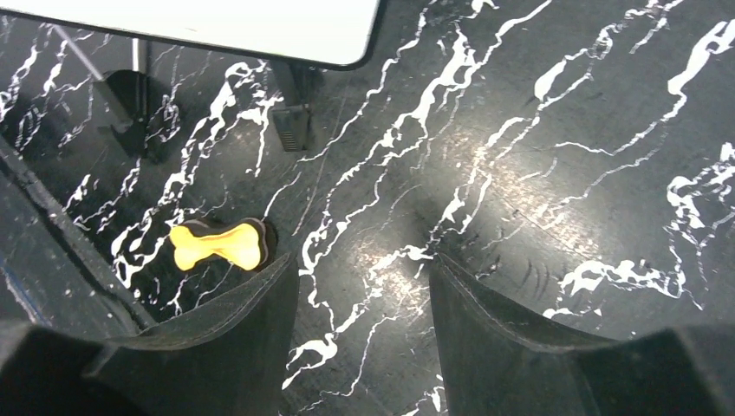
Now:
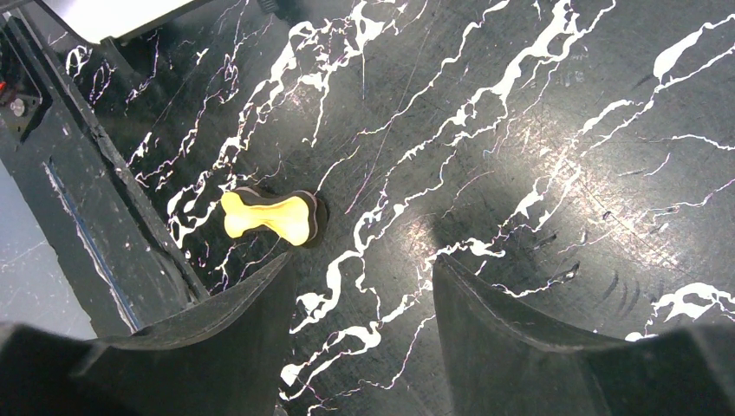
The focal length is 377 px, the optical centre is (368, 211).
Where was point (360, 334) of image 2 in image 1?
[318, 348]
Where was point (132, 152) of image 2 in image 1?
[68, 196]
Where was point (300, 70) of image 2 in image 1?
[239, 107]
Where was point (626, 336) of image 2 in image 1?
[543, 314]
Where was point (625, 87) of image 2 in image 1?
[516, 107]
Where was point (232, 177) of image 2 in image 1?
[179, 211]
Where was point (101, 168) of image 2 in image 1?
[33, 215]
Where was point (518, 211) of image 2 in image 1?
[445, 217]
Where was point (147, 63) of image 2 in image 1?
[81, 107]
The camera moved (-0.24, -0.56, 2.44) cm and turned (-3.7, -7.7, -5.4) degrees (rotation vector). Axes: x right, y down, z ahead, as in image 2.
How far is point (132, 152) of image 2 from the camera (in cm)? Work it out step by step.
Match in image 1: (68, 196)
Lens distortion: small
Without the rotation = (68, 196) rotated by (3.7, 7.7, 5.4) degrees = (145, 150)
Disparity in x = 145 - 132 = 13 px
Pixels from centre = 145 - 368 = -223 px
Depth = (focal length * move right - pixels from centre * move ahead) / disparity = (377 * (-0.24) - (-223) * 2.44) / 13 = (-90.48 - (-544.12)) / 13 = 453.64 / 13 = 34.9 cm
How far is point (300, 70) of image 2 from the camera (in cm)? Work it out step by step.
Match in image 1: (239, 107)
Lens distortion: small
Without the rotation = (239, 107) rotated by (3.7, 7.7, 5.4) degrees = (303, 75)
Disparity in y = 75 - 70 = 5 px, too small to triangulate
Depth by eye: about 27.5 cm
